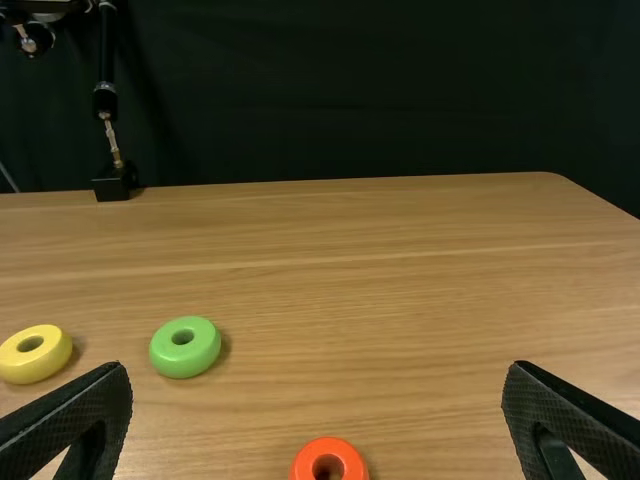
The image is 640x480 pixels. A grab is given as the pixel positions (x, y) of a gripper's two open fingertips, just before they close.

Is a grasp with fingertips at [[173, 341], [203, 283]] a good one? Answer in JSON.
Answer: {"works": false, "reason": "finger_hits_object"}

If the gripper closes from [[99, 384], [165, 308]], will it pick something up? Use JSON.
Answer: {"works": false, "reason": "misses"}

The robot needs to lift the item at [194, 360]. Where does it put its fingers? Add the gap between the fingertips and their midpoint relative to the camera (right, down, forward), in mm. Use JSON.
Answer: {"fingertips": [[138, 368], [233, 338]], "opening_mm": 74, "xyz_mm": [-98, 87, 302]}

